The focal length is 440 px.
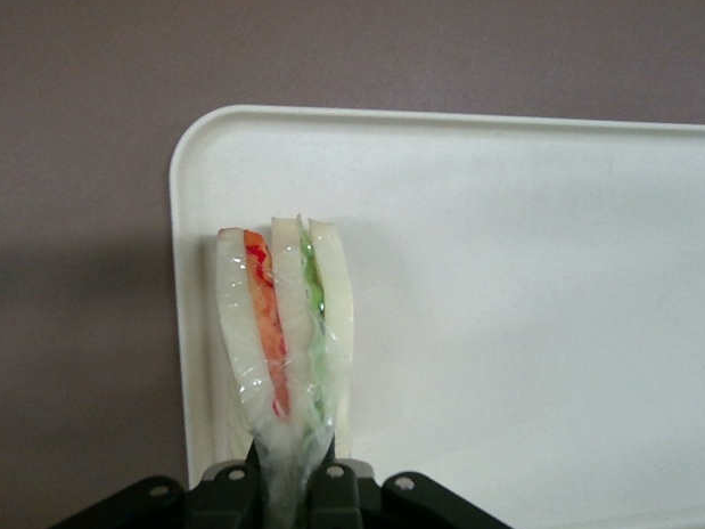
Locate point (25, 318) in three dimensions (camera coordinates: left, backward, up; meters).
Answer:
(0.154, -0.208, -0.026)

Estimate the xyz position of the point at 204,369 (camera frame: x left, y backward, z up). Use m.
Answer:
(0.075, -0.223, -0.053)

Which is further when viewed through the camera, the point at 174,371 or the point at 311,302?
the point at 174,371

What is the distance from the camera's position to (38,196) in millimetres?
202

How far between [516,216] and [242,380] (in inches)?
6.89

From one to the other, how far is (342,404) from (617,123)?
0.727 feet

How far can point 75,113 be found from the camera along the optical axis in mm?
200

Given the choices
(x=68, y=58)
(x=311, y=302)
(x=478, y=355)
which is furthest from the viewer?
(x=478, y=355)

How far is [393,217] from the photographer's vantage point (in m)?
0.232

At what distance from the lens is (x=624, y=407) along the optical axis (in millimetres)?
276

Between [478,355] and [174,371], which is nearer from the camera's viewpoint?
[174,371]

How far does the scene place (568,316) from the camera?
10.23 inches

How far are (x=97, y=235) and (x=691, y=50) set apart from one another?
0.337 m

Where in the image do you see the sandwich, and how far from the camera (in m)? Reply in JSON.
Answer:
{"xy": [287, 331], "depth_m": 0.154}

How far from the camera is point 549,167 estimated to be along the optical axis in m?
0.245

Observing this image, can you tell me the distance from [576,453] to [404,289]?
158mm

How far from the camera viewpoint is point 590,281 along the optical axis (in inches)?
10.22

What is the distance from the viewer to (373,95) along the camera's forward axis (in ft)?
0.731
